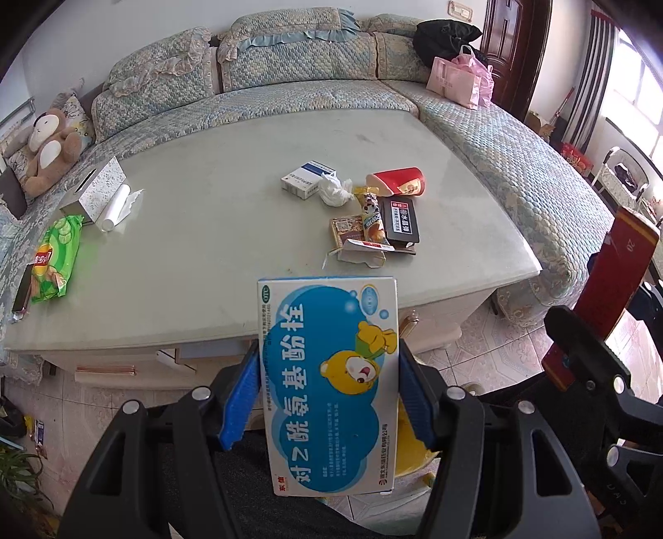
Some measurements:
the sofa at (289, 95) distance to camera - 0.952 m
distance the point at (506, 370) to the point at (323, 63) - 1.744 m
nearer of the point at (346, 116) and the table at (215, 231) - the table at (215, 231)
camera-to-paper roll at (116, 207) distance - 0.412 m
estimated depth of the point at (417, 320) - 0.480 m
